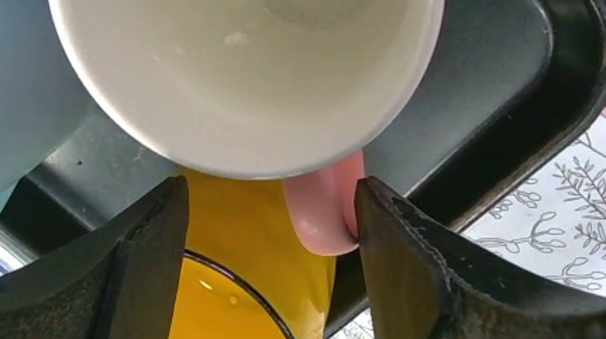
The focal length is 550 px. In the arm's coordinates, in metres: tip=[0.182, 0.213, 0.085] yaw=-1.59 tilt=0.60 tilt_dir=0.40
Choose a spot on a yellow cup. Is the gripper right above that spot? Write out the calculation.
Yellow cup: at (255, 291)
Where the gripper would land: (325, 103)
Gap right in the image ≈ -0.003 m
Gap up in the image ≈ -0.030 m
Image right, in the arm's axes = (cos(yaw), sin(yaw)) = (cos(-1.59), sin(-1.59)) = (-0.019, -1.000)
Image up, in the arm's axes = (-sin(yaw), cos(yaw)) = (1.000, -0.019)
Move = gap right × image right + gap up × image up = -0.003 × (-0.019, -1.000) + (-0.030) × (1.000, -0.019) = (-0.030, 0.004) m
New position = tip + move = (0.182, 0.213) + (-0.030, 0.004) = (0.152, 0.217) m
Length of the move = √((-0.030)² + 0.004²) = 0.030 m
Lined up (within 0.02 m)? 0.030 ≥ 0.02, so no
